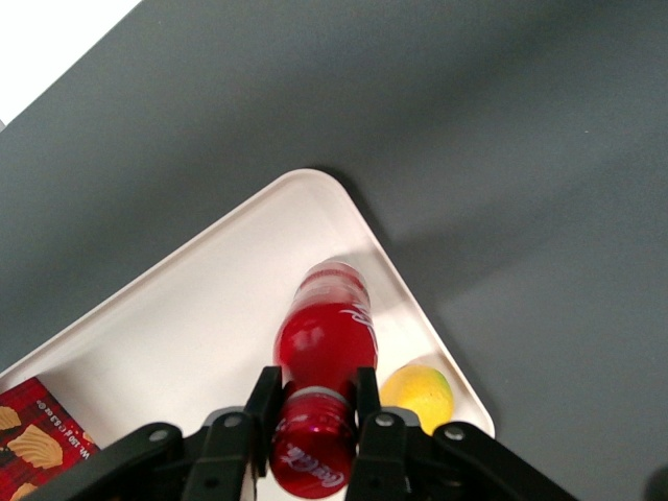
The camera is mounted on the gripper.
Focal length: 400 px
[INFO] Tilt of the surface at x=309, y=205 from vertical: 90 deg
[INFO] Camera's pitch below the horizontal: 79 deg
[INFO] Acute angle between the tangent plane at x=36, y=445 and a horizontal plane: 88 deg
